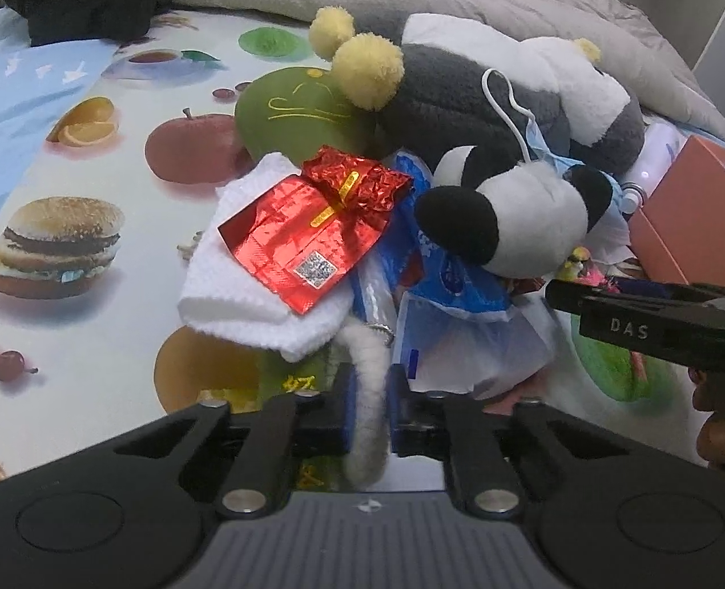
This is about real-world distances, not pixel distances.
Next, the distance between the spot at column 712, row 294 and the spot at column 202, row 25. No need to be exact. roughly 56 cm
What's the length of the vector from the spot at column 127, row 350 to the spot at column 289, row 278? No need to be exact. roughly 9 cm
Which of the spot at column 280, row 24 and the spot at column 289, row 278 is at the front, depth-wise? the spot at column 289, row 278
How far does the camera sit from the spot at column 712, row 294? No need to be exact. roughly 19 cm
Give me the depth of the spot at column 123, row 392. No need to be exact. roughly 18 cm
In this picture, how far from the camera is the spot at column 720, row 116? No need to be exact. roughly 70 cm
